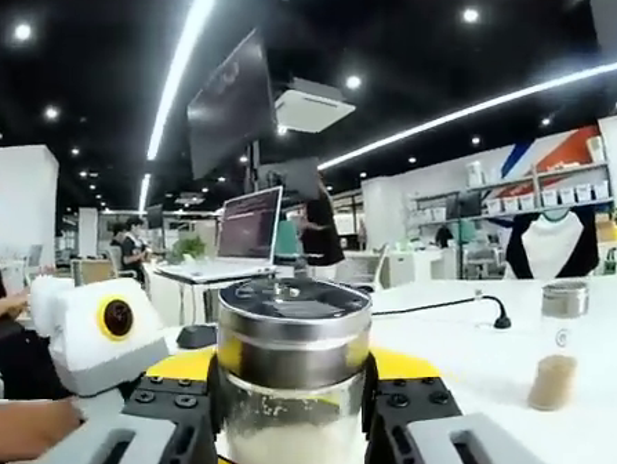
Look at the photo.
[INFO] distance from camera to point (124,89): 2.8m
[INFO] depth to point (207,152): 1.0m
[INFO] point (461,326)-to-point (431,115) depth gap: 3.5m
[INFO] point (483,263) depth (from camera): 3.6m
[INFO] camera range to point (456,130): 4.5m
